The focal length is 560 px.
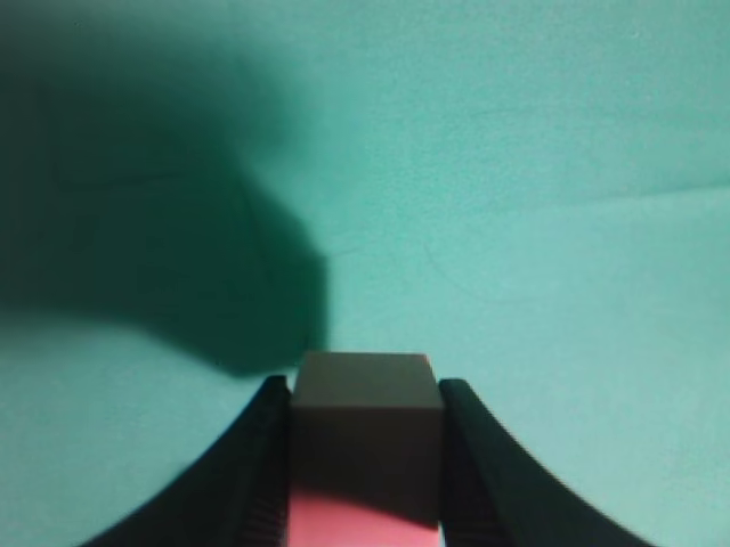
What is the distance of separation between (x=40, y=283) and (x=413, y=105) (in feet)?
0.36

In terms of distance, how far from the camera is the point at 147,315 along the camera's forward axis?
0.494 ft

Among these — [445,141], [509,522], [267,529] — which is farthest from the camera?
[445,141]

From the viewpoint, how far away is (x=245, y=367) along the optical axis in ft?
0.52

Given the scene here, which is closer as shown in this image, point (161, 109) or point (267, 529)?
point (267, 529)

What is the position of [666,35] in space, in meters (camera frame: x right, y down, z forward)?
(0.097, -0.071, 0.184)

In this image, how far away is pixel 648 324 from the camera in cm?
19.1

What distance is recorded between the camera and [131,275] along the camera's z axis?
0.487 feet

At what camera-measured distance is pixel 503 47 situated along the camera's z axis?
16.8 cm

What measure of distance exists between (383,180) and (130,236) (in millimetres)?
70

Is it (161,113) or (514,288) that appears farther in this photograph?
(514,288)

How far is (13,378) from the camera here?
144 millimetres

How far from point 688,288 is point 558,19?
0.333ft

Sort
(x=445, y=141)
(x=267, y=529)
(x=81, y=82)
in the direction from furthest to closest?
(x=445, y=141) → (x=81, y=82) → (x=267, y=529)

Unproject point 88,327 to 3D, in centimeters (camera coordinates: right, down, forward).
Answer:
(-7.3, 2.0, 14.7)

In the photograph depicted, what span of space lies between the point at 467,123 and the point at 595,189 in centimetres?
4.9

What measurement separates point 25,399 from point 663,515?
0.21 m

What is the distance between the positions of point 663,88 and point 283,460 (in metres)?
0.17

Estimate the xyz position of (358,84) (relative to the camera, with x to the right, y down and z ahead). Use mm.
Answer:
(-2, -47, 157)

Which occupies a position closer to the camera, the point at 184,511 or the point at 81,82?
the point at 184,511

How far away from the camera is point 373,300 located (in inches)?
6.51

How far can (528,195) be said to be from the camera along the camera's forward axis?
174mm

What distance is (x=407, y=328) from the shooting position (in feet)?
0.56
